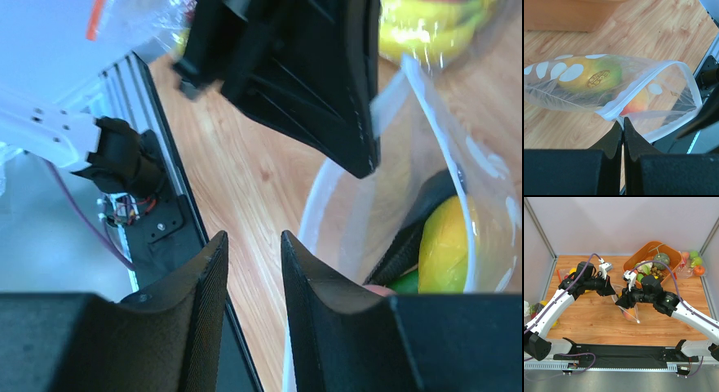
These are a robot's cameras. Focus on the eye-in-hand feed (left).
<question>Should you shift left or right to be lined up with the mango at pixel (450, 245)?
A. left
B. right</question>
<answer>B</answer>
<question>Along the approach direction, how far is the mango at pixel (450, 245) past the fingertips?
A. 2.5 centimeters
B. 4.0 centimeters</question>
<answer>B</answer>
